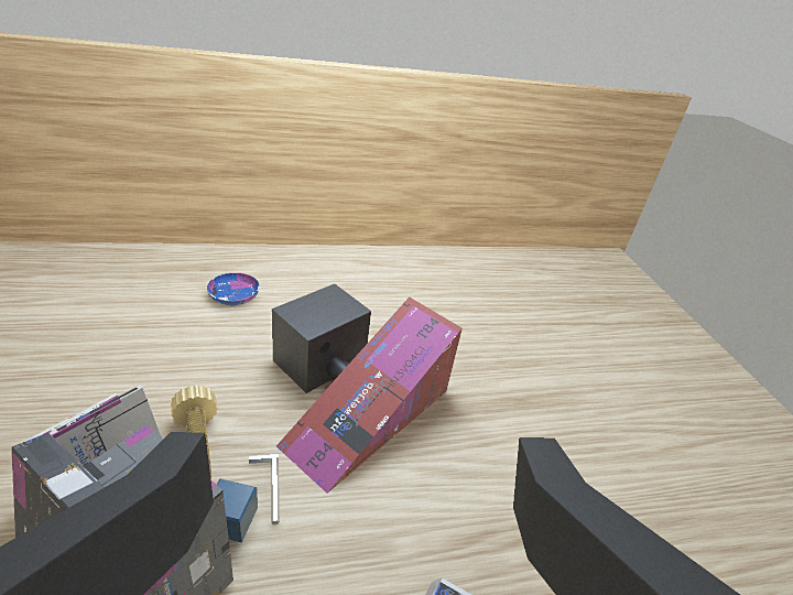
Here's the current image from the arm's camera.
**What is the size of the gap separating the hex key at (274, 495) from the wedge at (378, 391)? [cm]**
0.6

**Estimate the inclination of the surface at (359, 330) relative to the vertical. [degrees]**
0

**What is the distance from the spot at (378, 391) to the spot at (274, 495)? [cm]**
12.4

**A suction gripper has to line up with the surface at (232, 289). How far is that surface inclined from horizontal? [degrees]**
0

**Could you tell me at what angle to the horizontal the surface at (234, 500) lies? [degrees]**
0

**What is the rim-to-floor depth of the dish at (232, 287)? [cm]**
0.9

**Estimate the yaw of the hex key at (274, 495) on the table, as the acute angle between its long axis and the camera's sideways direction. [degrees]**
79

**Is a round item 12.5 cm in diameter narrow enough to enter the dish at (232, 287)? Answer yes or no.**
No

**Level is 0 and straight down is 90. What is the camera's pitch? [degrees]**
35

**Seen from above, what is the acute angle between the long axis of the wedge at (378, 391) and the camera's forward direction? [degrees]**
36

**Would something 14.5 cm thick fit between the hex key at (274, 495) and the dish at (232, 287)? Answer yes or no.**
Yes

